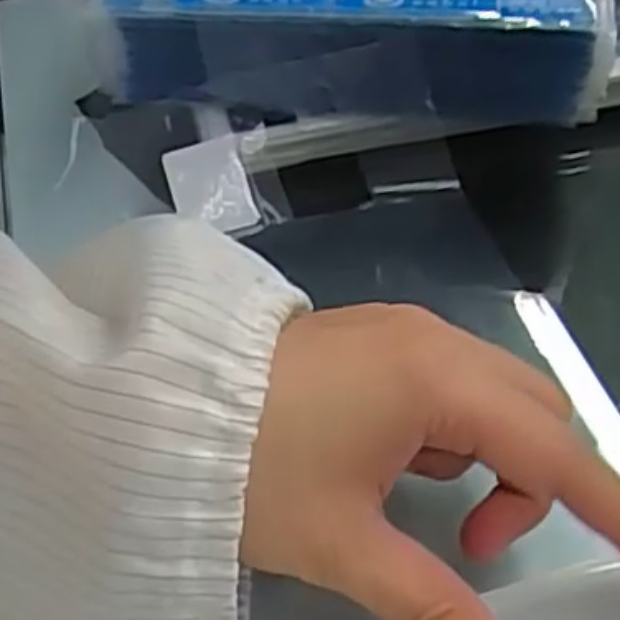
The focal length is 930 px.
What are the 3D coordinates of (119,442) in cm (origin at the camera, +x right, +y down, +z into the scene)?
(-4.3, 3.0, 21.0)

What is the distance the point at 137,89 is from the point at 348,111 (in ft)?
0.297

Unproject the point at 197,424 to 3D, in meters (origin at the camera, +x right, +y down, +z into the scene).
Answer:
(-0.026, 0.026, 0.212)

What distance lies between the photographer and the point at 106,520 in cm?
21.5

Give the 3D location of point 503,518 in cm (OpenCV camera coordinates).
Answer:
(5.4, 5.8, 26.2)

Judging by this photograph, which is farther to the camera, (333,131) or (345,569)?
(333,131)

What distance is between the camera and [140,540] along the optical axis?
21.4 centimetres

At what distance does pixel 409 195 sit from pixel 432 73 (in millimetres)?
47

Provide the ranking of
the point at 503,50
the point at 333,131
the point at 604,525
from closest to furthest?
the point at 604,525
the point at 503,50
the point at 333,131

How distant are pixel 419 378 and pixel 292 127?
0.181 m

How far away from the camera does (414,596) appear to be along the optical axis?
0.230 metres

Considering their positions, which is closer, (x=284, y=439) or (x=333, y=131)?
(x=284, y=439)

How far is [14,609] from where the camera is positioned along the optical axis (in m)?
0.247

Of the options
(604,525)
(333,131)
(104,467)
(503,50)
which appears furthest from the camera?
(333,131)

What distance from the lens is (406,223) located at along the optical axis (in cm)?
37.1

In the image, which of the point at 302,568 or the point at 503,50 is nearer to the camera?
the point at 302,568

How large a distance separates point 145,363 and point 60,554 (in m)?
0.055

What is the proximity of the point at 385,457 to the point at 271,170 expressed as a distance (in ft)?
0.629

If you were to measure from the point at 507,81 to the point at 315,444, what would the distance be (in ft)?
0.621

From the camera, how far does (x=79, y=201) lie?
18.10 inches

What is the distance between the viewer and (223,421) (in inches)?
8.45

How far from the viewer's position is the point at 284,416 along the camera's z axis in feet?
0.722

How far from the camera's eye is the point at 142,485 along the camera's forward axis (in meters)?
0.211
